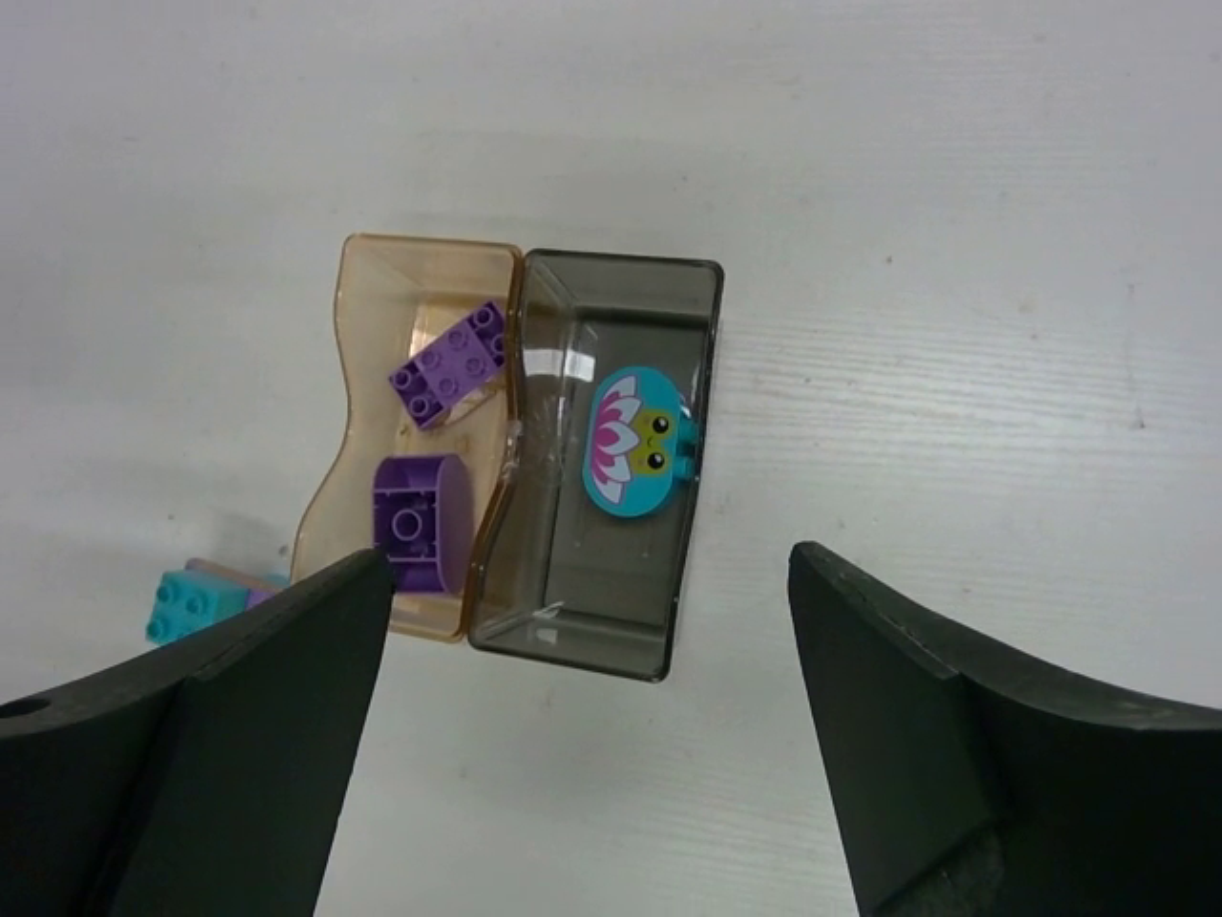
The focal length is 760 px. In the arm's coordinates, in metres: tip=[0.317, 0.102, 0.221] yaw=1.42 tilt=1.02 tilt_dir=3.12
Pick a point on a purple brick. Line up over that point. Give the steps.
Purple brick: pixel (422, 491)
Where the gripper would land: (694, 563)
Gap right in the picture ≈ -0.110 m
Gap up in the picture ≈ 0.032 m
Picture right, in the arm's axes = (cos(yaw), sin(yaw)) = (cos(1.42), sin(1.42)) = (0.150, 0.989)
Picture up, in the arm's axes = (-sin(yaw), cos(yaw)) = (-0.989, 0.150)
Move = gap right × picture right + gap up × picture up = -0.110 × (0.150, 0.989) + 0.032 × (-0.989, 0.150) = (-0.048, -0.104) m
Target = tip + move = (0.317, 0.102) + (-0.048, -0.104) = (0.269, -0.002) m
Length of the move = √((-0.048)² + (-0.104)²) = 0.115 m
Lined up already (within 0.02 m)? 0.115 ≥ 0.02, so no
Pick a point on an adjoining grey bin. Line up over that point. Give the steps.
Adjoining grey bin: pixel (579, 581)
Where the gripper would land: (694, 563)
Gap right in the picture ≈ -0.054 m
Gap up in the picture ≈ -0.007 m
Picture right, in the arm's axes = (cos(yaw), sin(yaw)) = (cos(1.42), sin(1.42)) = (0.150, 0.989)
Picture up, in the arm's axes = (-sin(yaw), cos(yaw)) = (-0.989, 0.150)
Move = gap right × picture right + gap up × picture up = -0.054 × (0.150, 0.989) + (-0.007) × (-0.989, 0.150) = (-0.001, -0.054) m
Target = tip + move = (0.317, 0.102) + (-0.001, -0.054) = (0.316, 0.048) m
Length of the move = √((-0.001)² + (-0.054)²) = 0.054 m
Lined up already (within 0.02 m)? 0.054 ≥ 0.02, so no
